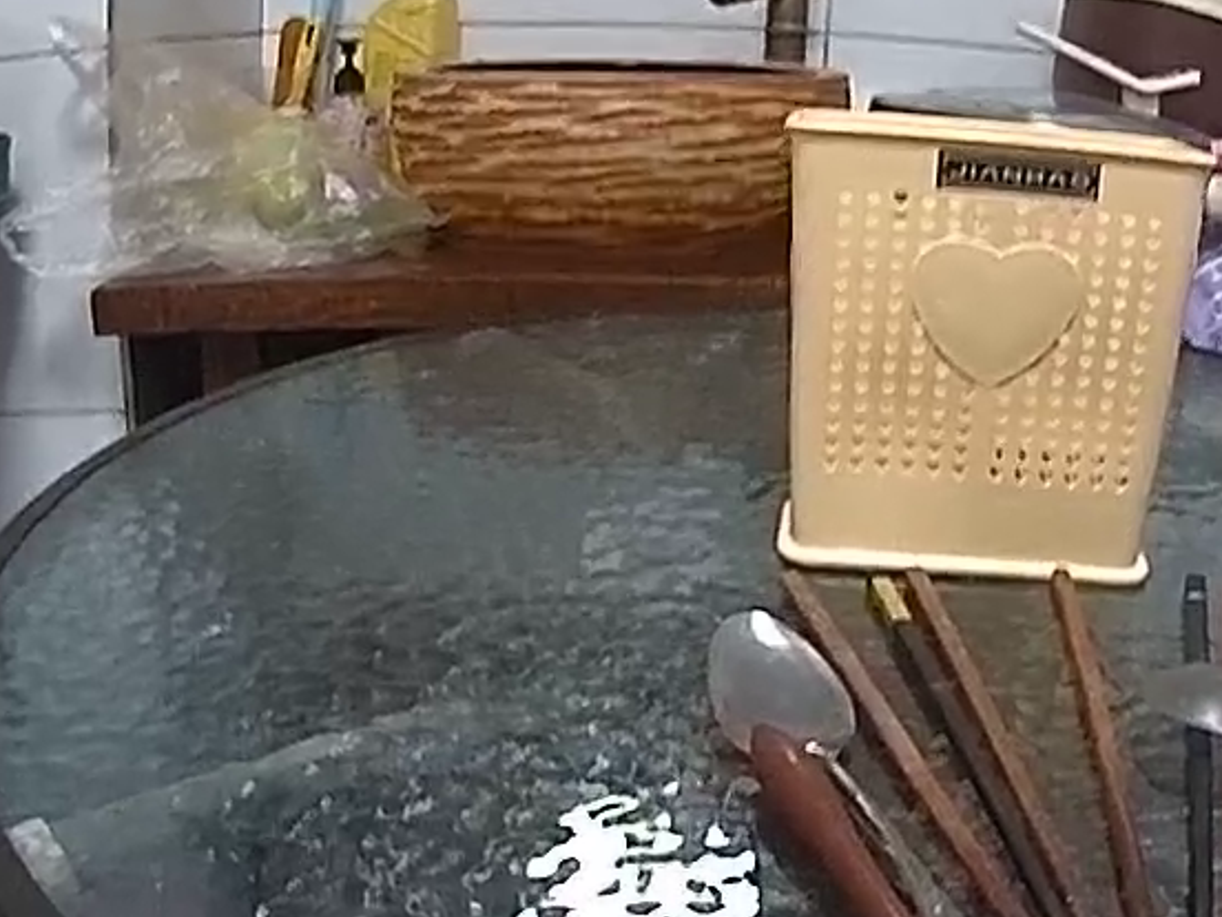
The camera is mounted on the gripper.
If the left and right halves of the photo were swapped, would the basket at (981, 271) end up in the right half? Answer: no
With 12 o'clock as straight ahead, which is closer to the direction of the basket at (981, 271) for a viewer in front of the camera looking back at it: 3 o'clock or 9 o'clock? Answer: 9 o'clock
